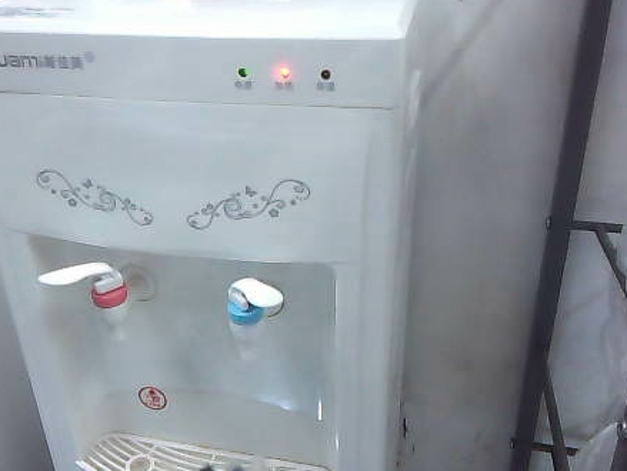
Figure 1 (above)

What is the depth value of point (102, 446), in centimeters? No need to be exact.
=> 59 centimeters, roughly.
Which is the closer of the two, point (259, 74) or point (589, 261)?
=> The nearer one is point (259, 74).
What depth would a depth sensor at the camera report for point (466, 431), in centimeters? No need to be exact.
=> Looks like 86 centimeters.
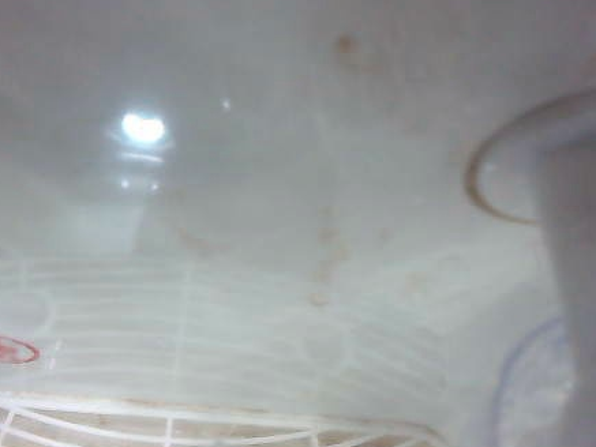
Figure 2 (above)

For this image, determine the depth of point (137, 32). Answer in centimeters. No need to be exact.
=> Maybe 7 centimeters.
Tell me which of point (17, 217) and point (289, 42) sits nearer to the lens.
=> It's point (289, 42).
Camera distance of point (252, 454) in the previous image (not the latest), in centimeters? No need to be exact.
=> Maybe 58 centimeters.
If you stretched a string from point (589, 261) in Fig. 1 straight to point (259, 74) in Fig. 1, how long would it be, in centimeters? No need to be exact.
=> Approximately 48 centimeters.
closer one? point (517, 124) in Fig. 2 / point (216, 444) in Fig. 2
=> Closer: point (517, 124) in Fig. 2
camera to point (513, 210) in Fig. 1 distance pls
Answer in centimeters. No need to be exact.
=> Looks like 70 centimeters.
